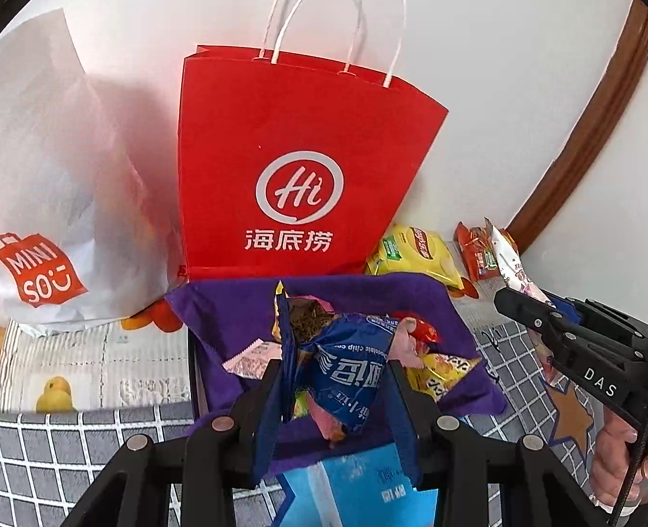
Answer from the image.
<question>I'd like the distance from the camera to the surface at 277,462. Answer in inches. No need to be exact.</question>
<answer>8 inches</answer>
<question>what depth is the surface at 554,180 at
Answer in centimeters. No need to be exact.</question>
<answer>48 centimeters</answer>
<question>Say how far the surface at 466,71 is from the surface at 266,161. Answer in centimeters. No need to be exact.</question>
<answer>31 centimeters</answer>
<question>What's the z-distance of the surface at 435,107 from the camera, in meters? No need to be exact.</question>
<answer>0.23 meters</answer>
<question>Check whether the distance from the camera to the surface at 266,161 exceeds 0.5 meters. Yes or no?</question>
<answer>no</answer>
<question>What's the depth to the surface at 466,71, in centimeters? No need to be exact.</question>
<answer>30 centimeters</answer>
